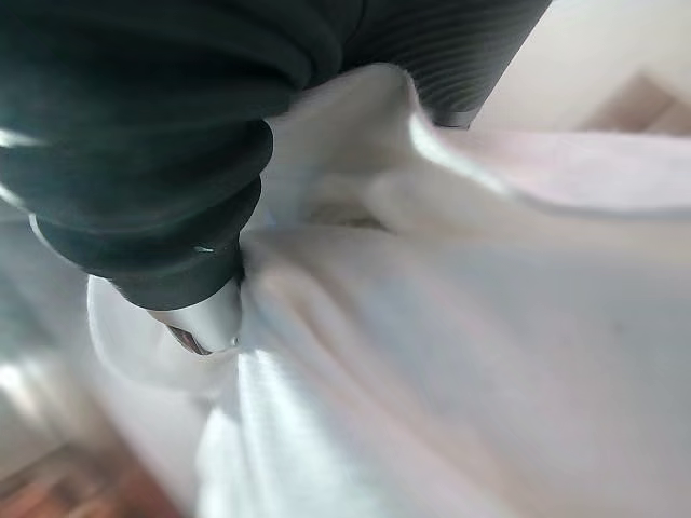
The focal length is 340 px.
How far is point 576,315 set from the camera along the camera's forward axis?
0.105 m

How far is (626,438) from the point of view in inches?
3.65

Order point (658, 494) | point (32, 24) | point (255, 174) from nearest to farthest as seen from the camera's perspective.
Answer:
point (32, 24), point (255, 174), point (658, 494)

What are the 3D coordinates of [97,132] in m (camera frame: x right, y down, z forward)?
(-0.026, -0.016, 0.038)

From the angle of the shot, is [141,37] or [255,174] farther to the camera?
[255,174]

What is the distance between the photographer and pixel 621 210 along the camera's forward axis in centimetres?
11.0

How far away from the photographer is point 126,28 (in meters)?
0.033

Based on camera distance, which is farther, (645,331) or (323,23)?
(645,331)

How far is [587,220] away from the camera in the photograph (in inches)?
4.31

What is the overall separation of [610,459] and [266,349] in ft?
0.318

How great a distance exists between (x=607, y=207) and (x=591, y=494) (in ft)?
0.279

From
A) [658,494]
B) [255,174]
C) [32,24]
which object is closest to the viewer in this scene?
[32,24]

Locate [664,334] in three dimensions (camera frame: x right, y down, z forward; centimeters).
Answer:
(9.8, 1.7, 10.0)

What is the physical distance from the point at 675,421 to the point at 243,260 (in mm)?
124

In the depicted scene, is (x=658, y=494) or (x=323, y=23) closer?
(x=323, y=23)

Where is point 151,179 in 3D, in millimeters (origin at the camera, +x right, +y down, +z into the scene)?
(-23, -12, 44)

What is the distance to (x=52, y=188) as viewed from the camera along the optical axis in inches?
1.62

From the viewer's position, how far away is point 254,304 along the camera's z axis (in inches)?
3.25

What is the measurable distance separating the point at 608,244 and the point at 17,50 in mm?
142

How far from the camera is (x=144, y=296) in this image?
68 mm

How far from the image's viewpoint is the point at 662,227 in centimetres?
10.8
